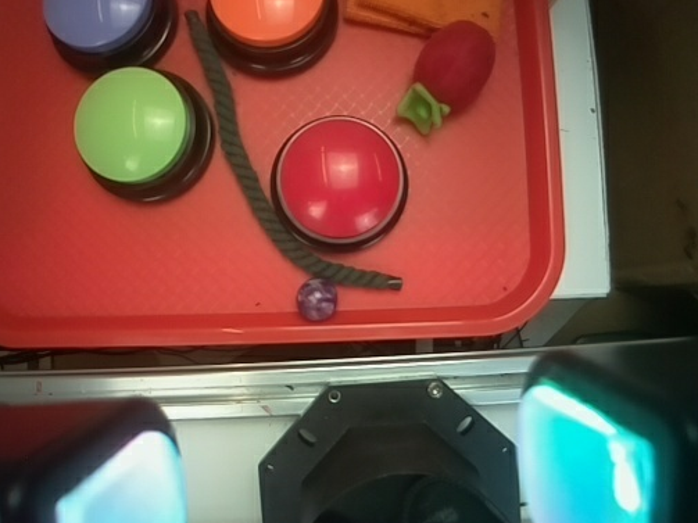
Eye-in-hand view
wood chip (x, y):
not visible
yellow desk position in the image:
yellow desk not visible
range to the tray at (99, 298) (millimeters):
293
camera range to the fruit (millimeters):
268
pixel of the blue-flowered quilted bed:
no blue-flowered quilted bed visible
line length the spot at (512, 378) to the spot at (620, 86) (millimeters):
238
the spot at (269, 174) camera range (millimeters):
300
